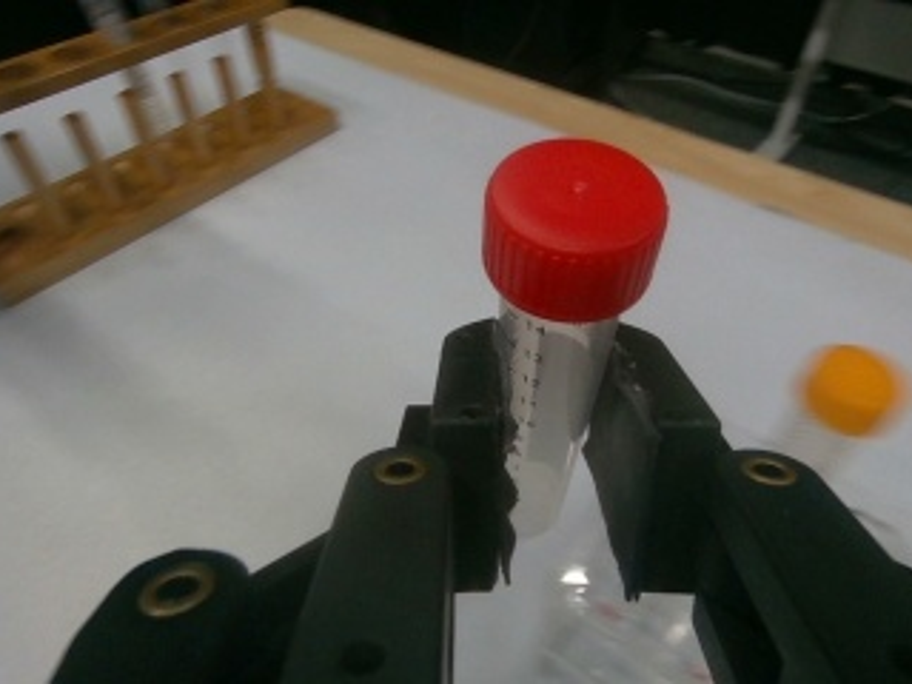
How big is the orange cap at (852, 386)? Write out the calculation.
Actual size ≈ 2.0 cm
Endpoints: (823, 423), (877, 357)
Apparent size = √((877 - 823)² + (423 - 357)²) = 85 px
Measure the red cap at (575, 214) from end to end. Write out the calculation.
Actual size ≈ 2.1 cm
Endpoints: (575, 141), (575, 320)
Apparent size = 320 - 141 = 179 px
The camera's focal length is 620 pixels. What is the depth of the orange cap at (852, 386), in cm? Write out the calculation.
Distance = focal length · actual size / apparent size = 620 · 2.0 / 85 = 14.6 cm
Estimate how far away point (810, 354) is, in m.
0.31
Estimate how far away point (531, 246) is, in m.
0.06
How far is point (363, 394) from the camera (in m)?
0.29
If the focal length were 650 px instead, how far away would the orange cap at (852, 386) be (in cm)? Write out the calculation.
Distance = focal length · actual size / apparent size = 650 · 2.0 / 85 = 15.3 cm
